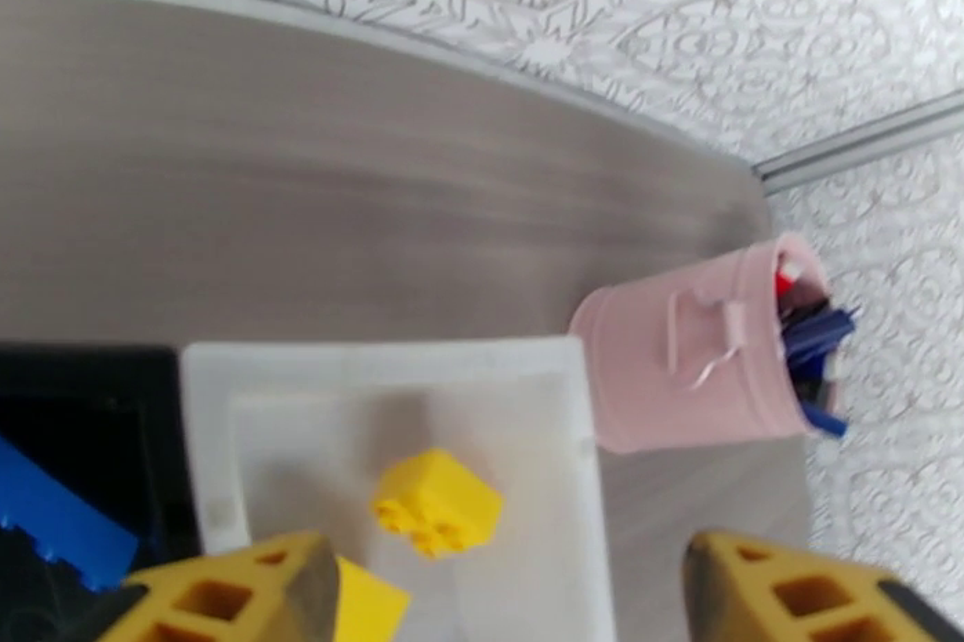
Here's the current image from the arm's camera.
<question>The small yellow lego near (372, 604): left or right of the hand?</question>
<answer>Left.</answer>
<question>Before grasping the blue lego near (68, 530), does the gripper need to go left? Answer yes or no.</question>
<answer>Yes.</answer>
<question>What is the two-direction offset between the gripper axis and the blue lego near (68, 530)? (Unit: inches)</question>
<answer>4.6 in left / 0.8 in down.</answer>
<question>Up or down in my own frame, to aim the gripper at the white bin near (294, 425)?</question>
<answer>Down.</answer>
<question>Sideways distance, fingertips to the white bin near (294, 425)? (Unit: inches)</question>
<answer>2.9 in left.</answer>
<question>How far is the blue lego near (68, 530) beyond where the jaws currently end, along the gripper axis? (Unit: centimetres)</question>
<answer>0.6 cm.</answer>
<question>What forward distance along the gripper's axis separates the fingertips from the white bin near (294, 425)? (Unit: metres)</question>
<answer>0.086 m.</answer>
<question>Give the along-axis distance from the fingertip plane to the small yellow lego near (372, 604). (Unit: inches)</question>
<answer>1.4 in.</answer>
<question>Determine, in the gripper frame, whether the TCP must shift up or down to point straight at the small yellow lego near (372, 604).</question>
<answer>Down.</answer>
